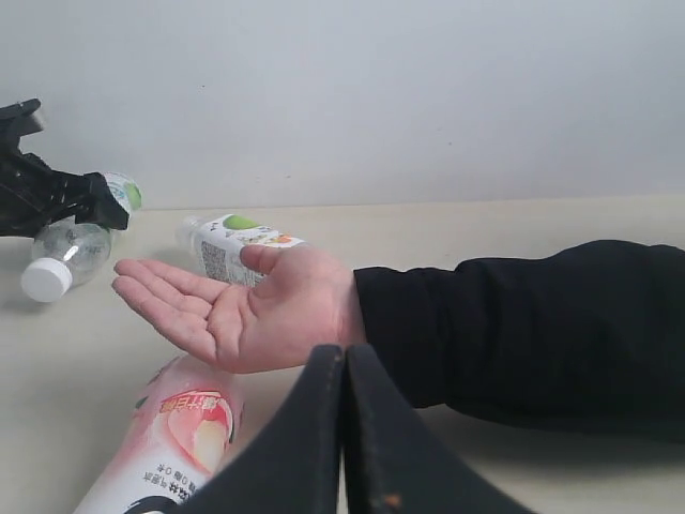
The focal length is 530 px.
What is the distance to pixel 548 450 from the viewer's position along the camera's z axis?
1.164 feet

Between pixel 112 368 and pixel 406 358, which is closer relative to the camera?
pixel 406 358

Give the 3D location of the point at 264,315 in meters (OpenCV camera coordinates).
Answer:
(-0.043, 0.044, 0.300)

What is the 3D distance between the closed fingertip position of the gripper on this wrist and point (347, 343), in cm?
16.8

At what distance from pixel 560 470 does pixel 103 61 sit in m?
0.616

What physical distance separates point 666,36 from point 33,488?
0.716 metres

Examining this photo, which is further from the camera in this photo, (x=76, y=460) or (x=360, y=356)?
(x=76, y=460)

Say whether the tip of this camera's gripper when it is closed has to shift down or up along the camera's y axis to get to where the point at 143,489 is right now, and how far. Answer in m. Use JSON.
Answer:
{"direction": "down", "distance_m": 0.093}

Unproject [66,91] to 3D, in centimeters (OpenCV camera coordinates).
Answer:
(-33.0, -17.6, 64.3)

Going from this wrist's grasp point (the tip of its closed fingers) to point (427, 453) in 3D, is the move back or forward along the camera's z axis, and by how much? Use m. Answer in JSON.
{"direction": "back", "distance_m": 0.045}

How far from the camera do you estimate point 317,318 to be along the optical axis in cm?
28.8

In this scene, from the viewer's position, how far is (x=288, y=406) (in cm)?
8.9

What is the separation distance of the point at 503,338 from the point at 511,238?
350mm

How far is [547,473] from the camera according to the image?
13.37 inches

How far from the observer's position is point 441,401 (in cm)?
29.3

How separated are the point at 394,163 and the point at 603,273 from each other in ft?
1.323

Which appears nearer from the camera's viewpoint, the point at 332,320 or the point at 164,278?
the point at 332,320

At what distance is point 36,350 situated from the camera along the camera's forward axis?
0.469m

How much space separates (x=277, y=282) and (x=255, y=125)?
15.29 inches

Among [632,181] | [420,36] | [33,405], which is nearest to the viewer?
[33,405]

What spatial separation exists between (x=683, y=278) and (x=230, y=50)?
0.507 meters

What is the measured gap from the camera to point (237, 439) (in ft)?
1.221

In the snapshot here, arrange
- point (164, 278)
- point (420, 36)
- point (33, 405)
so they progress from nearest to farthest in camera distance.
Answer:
point (164, 278) < point (33, 405) < point (420, 36)

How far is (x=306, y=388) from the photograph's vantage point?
9.4 cm

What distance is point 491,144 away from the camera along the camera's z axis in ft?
2.145

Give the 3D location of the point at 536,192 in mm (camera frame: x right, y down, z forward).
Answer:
(254, -58, 686)

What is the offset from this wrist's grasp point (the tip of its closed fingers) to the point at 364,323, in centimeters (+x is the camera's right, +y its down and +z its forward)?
(1.4, 1.6, 16.9)
